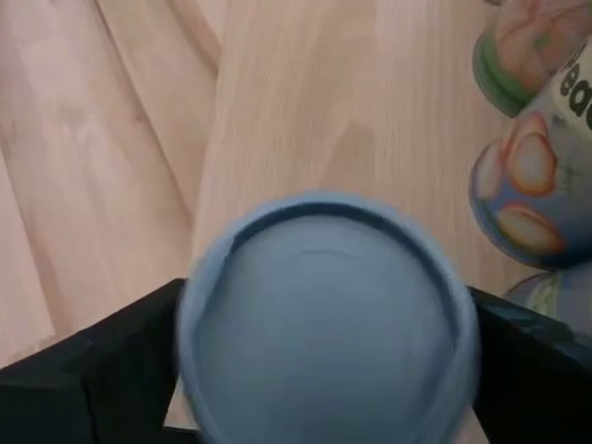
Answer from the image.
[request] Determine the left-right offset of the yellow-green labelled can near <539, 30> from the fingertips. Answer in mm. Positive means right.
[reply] +90
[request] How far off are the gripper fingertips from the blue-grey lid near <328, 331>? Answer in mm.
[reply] 18
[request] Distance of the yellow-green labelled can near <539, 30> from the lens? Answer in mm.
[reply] 155
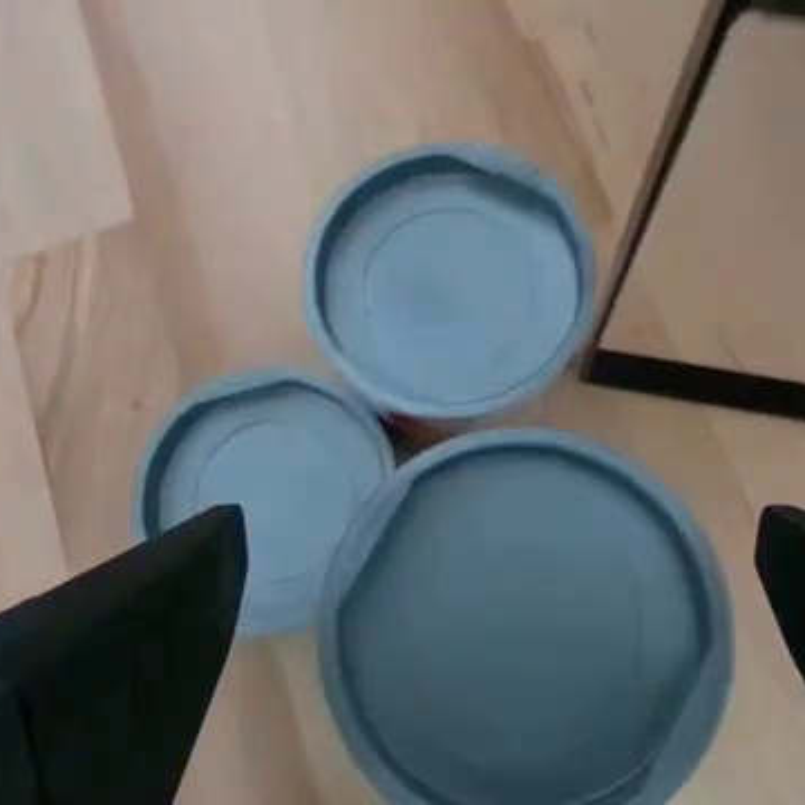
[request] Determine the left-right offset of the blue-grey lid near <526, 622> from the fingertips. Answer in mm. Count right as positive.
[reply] +3
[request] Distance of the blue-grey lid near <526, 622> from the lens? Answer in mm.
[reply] 122
